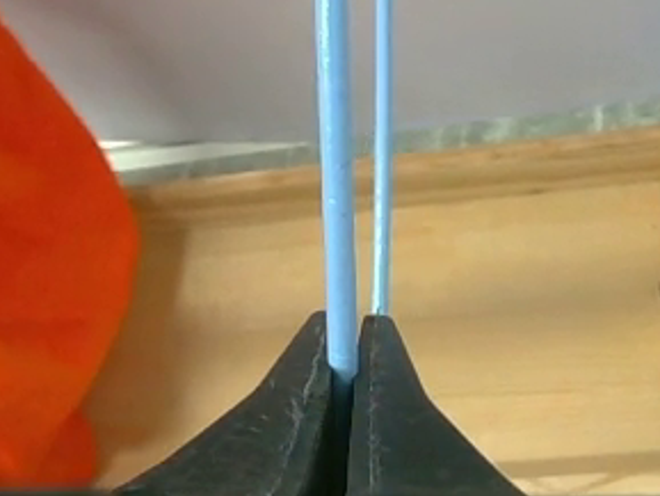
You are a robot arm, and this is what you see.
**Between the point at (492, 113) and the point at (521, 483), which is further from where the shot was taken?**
the point at (492, 113)

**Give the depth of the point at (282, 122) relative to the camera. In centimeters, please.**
70.5 centimeters

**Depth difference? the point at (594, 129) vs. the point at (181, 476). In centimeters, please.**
56.1 centimeters

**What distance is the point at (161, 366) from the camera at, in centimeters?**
62.2 centimeters

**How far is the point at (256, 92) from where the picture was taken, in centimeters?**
67.5 centimeters

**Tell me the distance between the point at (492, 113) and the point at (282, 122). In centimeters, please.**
16.3 centimeters

